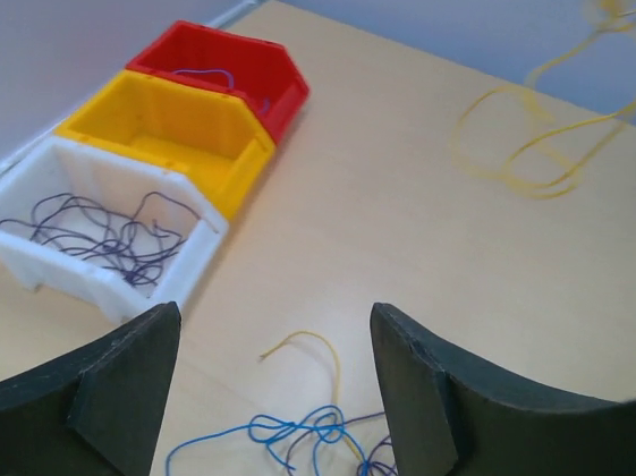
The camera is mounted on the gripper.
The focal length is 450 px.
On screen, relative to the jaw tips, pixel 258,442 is lower.
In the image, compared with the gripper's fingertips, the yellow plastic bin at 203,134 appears higher.
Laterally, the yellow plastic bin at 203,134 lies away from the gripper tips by 9.1 cm to the left.
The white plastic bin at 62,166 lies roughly 35.7 cm from the fingertips.
